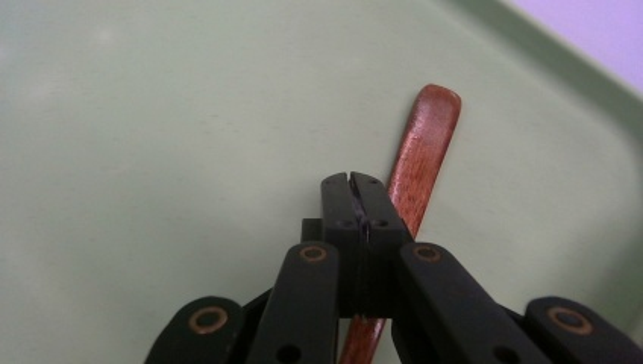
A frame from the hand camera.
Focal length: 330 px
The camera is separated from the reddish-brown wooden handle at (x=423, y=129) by 12 cm.
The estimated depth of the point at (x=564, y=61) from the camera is 12 cm.
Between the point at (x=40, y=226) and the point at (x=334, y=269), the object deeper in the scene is the point at (x=40, y=226).
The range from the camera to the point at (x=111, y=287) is 11 cm.
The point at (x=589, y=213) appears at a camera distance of 11 cm.
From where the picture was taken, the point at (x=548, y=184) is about 12 cm away.
